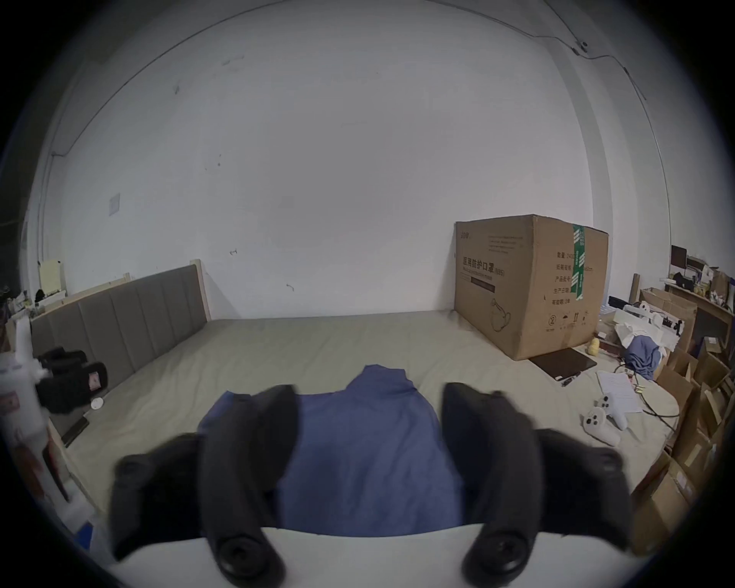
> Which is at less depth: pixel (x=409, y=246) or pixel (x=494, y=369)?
Looks like pixel (x=494, y=369).
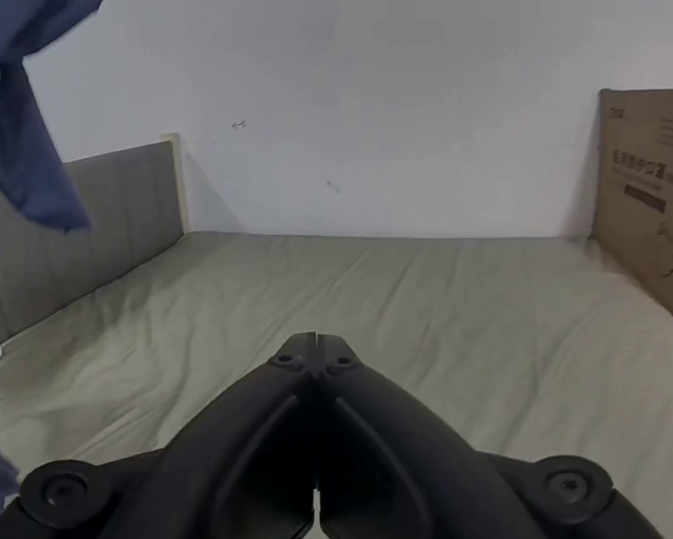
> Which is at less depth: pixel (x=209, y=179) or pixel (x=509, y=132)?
Looks like pixel (x=509, y=132).
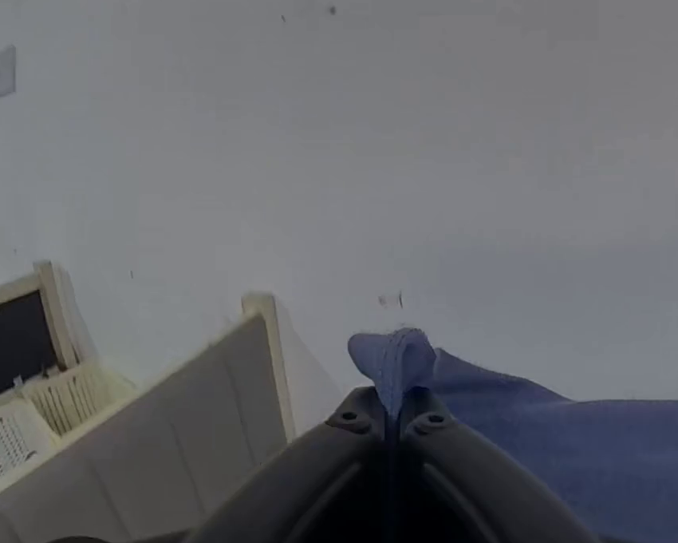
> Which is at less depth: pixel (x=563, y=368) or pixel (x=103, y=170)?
Looks like pixel (x=563, y=368).
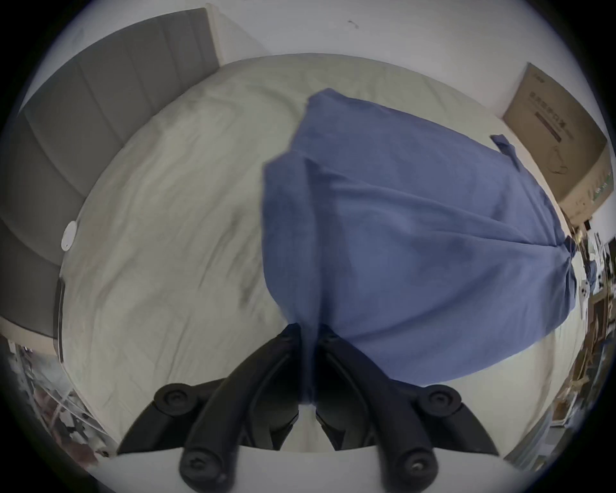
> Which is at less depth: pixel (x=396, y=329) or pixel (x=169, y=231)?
Looks like pixel (x=396, y=329).
